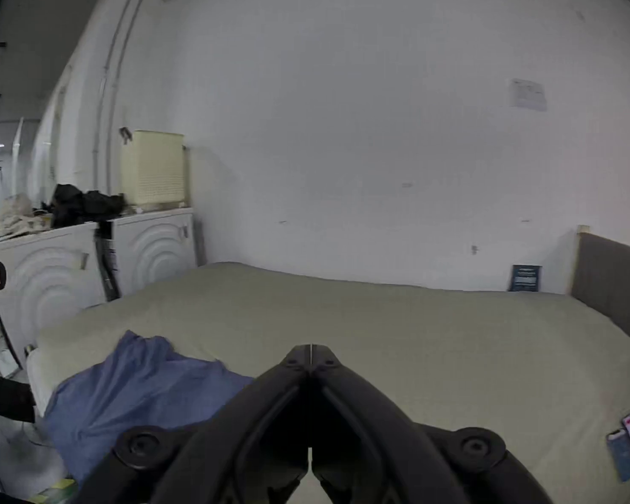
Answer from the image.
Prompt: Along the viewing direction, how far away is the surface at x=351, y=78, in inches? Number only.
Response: 39.2

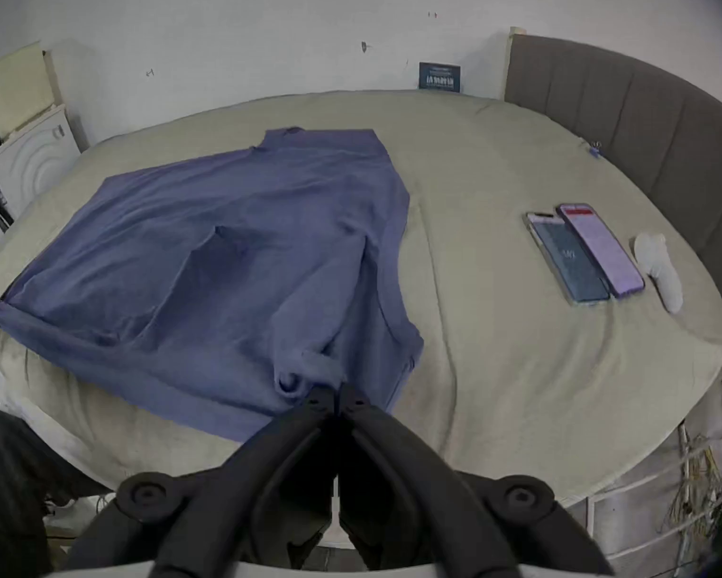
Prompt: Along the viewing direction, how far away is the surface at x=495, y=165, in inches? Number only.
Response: 15.2

